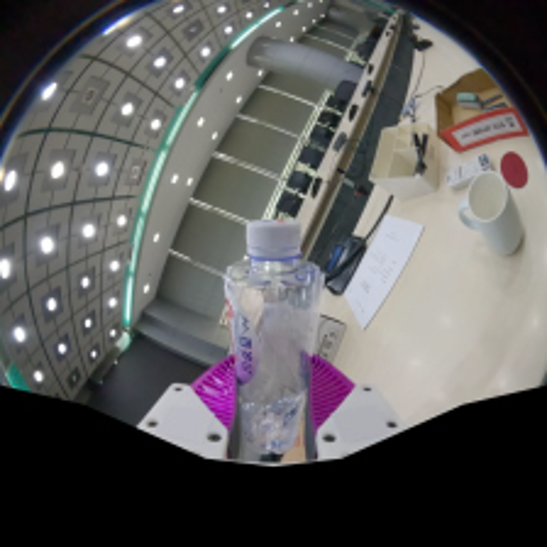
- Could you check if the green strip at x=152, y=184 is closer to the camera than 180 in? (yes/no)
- Yes.
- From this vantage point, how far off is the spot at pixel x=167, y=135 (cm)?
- 248.0 cm.
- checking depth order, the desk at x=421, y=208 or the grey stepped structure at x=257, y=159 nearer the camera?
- The desk.
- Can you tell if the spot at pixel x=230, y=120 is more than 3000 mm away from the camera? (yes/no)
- Yes.
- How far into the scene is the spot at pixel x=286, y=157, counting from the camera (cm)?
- 505.3 cm.
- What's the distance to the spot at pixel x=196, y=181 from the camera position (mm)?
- 4744 mm.
